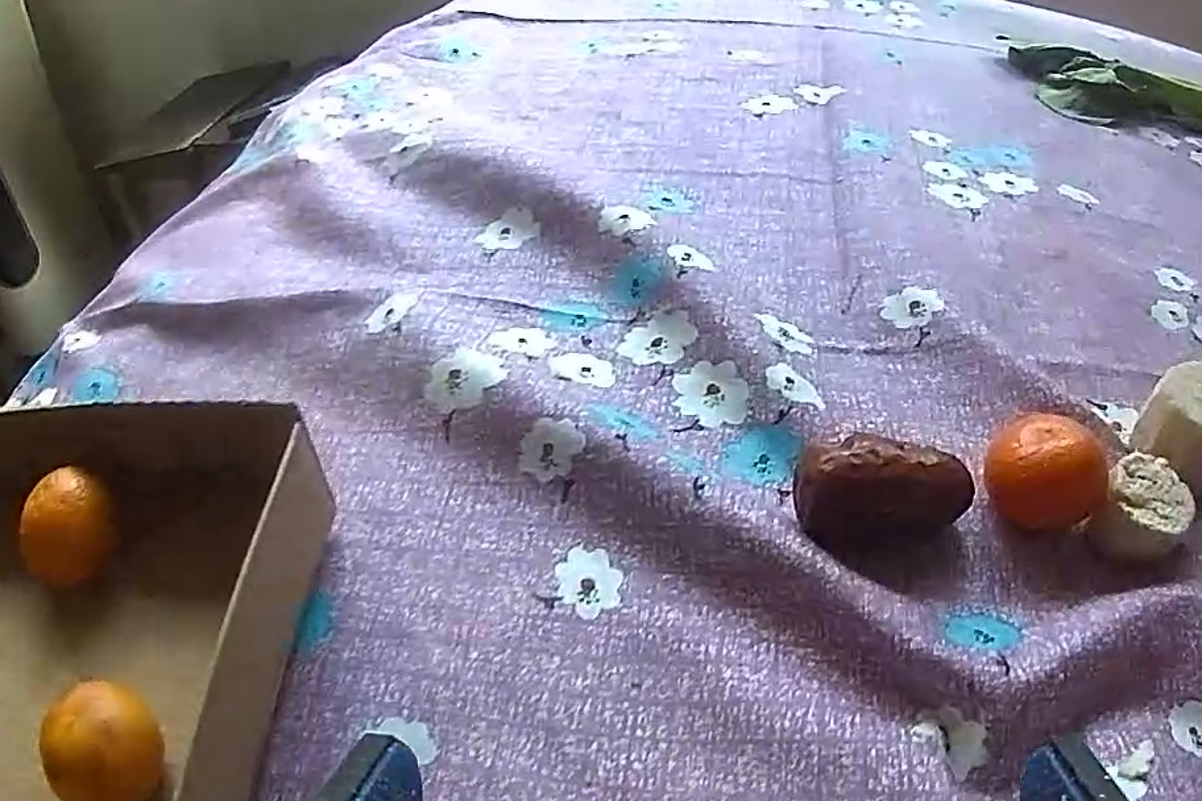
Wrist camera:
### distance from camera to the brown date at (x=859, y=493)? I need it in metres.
0.20 m.

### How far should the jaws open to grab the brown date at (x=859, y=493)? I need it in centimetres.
Probably around 3 cm.

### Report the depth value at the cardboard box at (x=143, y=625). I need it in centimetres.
I'd say 18 cm.

